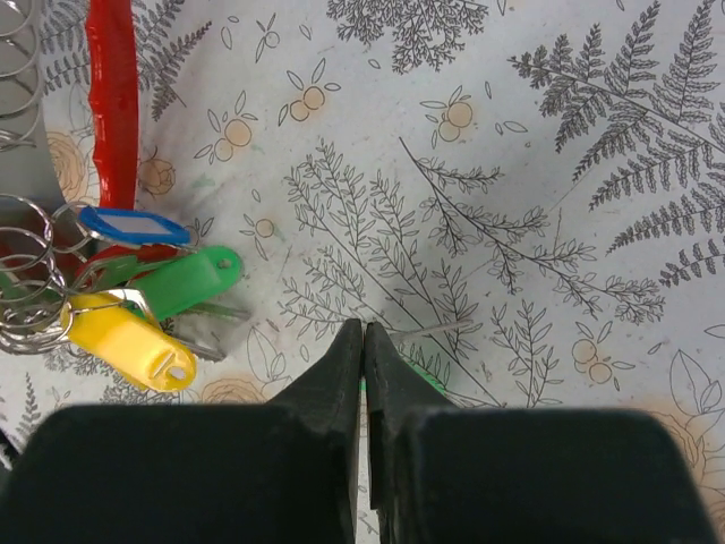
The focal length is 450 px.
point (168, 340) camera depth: 6.0 inches
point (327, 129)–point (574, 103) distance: 3.8 inches
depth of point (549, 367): 6.9 inches
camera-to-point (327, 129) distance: 7.3 inches
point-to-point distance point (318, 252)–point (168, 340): 2.7 inches
